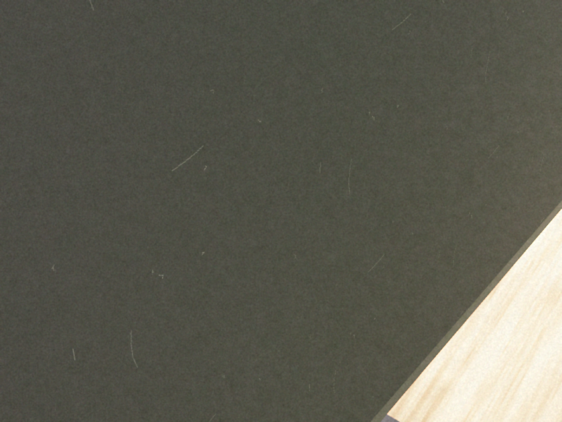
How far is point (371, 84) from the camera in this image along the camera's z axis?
0.869 ft

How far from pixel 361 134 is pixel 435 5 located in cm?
5.0

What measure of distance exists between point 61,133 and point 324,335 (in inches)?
6.47

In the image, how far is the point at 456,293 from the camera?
423 millimetres

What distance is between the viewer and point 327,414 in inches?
13.47

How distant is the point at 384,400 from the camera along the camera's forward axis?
39.5 cm

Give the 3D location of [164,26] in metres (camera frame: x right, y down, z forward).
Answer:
(-0.024, -0.038, 0.179)

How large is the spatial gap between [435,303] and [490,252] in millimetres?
60

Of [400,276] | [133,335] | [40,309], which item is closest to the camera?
[40,309]

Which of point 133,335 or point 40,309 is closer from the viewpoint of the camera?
point 40,309

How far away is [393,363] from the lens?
0.384m

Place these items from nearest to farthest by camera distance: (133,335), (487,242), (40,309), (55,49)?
1. (55,49)
2. (40,309)
3. (133,335)
4. (487,242)

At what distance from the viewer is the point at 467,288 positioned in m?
0.434

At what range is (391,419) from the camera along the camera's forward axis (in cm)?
51.4

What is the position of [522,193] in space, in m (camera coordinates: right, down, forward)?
(0.125, -0.009, 0.450)

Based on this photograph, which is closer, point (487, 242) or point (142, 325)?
point (142, 325)

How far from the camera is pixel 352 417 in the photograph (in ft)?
1.207

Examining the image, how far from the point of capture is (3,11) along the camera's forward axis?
146 millimetres

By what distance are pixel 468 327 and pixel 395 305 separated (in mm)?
249

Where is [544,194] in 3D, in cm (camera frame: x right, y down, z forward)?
(14.8, -0.9, 48.7)

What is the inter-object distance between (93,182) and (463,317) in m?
0.308

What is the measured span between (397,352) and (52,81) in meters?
0.257
